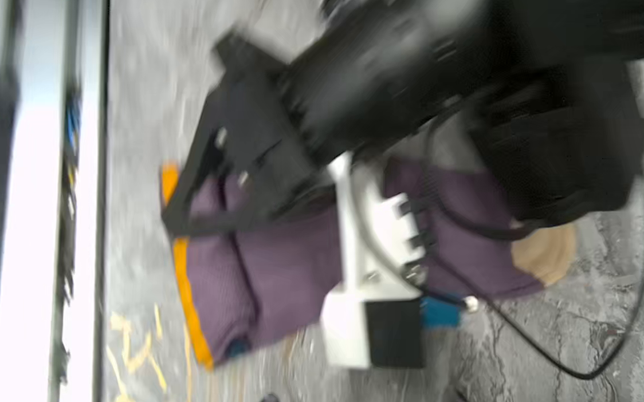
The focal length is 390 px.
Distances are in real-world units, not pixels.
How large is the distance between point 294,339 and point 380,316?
77 mm

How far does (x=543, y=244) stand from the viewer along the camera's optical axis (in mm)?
278

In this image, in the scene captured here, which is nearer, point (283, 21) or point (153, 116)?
point (153, 116)

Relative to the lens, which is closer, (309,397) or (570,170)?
(570,170)

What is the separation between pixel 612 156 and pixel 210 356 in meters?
0.205

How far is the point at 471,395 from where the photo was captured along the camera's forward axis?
23.8cm

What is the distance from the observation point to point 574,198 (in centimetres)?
15.7

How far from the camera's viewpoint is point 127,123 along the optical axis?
23.6 centimetres

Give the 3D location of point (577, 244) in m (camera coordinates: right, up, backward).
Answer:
(0.206, -0.033, -0.290)

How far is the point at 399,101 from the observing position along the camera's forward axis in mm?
147

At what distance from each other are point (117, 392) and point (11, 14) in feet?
0.667

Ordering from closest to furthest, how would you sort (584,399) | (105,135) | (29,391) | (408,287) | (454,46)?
(454,46) < (408,287) < (29,391) < (105,135) < (584,399)

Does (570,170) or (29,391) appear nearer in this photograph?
(570,170)

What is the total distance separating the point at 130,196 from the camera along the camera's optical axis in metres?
0.226

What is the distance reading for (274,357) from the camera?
21.9cm

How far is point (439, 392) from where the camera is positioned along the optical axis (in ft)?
0.768

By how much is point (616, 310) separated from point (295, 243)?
25.8cm

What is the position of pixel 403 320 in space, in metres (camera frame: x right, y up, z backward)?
(0.035, -0.048, -0.161)

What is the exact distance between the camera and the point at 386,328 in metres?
0.163

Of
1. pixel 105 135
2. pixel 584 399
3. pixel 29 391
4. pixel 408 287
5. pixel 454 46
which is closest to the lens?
pixel 454 46

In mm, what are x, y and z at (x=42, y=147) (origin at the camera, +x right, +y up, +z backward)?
(-145, 27, -221)

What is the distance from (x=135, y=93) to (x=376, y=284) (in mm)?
179

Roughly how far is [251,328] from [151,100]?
5.48 inches
